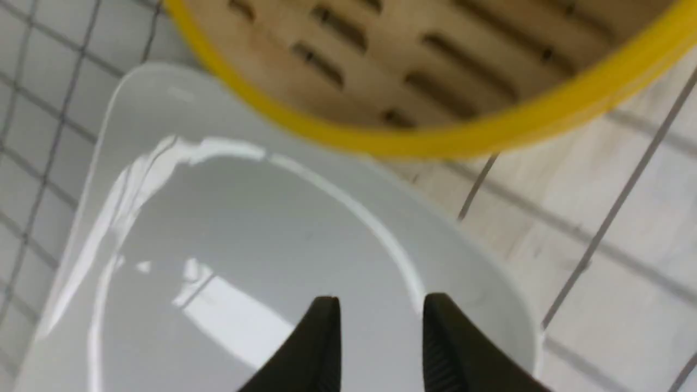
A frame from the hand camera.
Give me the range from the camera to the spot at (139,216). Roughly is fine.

0.28 m.

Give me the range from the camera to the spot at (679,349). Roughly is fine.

0.18 m.

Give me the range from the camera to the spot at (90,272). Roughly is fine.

0.29 m.

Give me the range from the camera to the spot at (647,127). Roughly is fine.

0.18 m.

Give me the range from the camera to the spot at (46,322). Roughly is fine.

0.32 m.

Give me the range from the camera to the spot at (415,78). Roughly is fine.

0.19 m.

